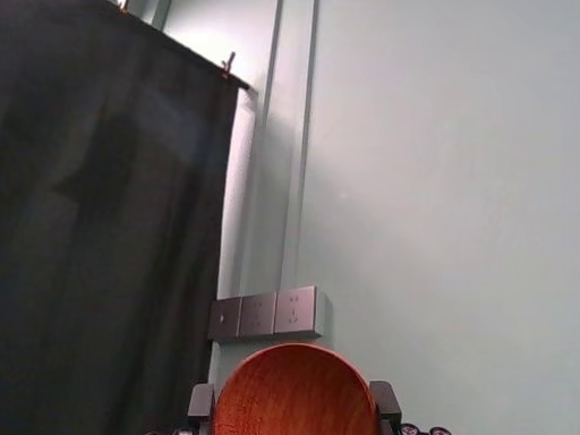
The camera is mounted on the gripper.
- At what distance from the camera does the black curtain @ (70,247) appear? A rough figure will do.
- 81cm
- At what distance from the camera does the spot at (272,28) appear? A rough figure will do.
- 134cm
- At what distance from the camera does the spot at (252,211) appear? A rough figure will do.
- 106cm
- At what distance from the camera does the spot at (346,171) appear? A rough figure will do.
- 94cm
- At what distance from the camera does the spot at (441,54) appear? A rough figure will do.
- 93cm
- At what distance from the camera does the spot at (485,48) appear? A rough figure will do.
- 88cm
